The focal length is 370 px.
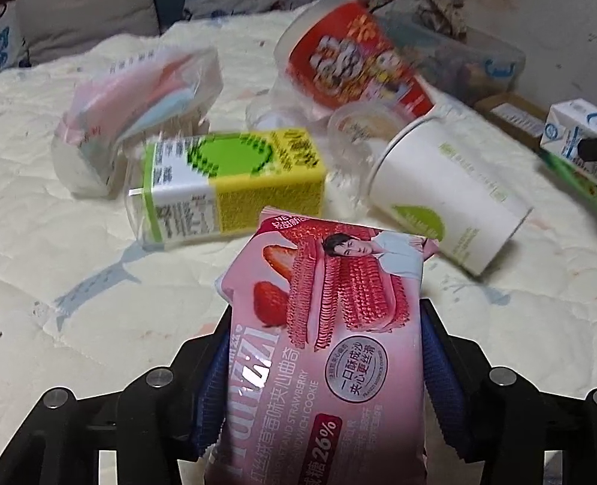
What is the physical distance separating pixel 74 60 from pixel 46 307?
470mm

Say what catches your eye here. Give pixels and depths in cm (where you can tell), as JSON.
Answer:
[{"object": "red printed cup", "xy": [352, 65], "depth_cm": 24.2}, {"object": "yellow-green drink box", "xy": [227, 185], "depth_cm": 19.2}, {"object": "milk carton", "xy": [567, 123], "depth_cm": 23.2}, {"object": "white paper cup", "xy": [449, 196], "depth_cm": 18.8}, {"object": "clear lid", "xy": [359, 123]}, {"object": "pink strawberry cookie packet", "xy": [328, 345], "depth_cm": 10.4}]

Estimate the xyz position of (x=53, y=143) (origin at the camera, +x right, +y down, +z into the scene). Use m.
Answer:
(-0.161, -0.060, 0.195)

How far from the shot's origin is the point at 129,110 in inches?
8.09

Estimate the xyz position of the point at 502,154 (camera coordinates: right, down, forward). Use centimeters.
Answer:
(20.0, -8.4, 31.5)

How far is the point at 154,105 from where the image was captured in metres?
0.212

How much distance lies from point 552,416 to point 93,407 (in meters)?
0.107

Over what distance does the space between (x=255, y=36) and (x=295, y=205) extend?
43.0cm

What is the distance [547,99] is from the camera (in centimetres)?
92.4

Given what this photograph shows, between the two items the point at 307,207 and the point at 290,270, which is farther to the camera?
the point at 307,207

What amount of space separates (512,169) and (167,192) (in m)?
0.295

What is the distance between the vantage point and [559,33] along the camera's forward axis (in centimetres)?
78.9

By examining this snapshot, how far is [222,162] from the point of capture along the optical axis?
0.656 feet

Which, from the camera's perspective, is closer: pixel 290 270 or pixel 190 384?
pixel 190 384

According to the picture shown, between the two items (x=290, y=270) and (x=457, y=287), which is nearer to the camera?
(x=290, y=270)

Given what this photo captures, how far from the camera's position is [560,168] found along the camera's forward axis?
0.260 m

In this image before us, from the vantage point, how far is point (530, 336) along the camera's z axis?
17.6 centimetres

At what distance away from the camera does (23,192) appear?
241mm
